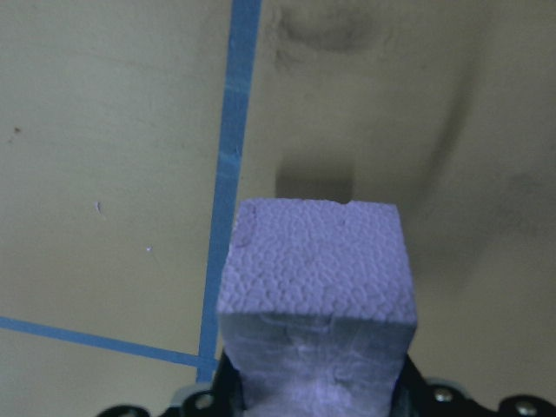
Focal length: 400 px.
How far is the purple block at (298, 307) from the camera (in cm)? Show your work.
Physical span ≈ 5.7 cm
Endpoints: (218, 307), (414, 307)
Apparent span = 414 − 218 = 196 px
Distance from the camera = focal length × physical span / apparent span = 400 × 5.7 / 196 = 11.6 cm
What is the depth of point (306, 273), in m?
0.127
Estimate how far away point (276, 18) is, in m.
0.139
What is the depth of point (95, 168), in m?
0.178
